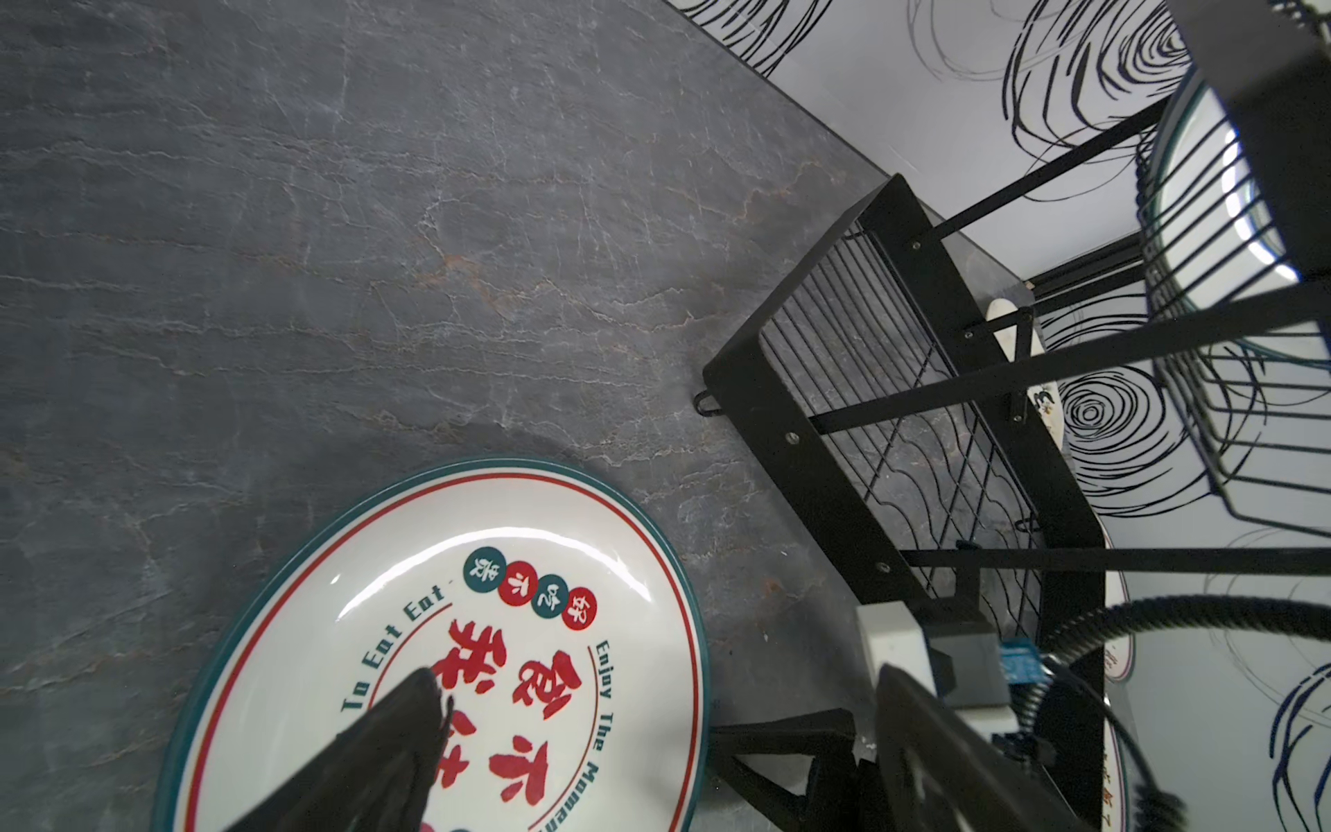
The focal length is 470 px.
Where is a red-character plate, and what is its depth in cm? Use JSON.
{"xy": [501, 576], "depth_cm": 21.6}
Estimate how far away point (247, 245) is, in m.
0.193
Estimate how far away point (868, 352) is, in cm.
41.0
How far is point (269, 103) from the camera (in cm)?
20.9
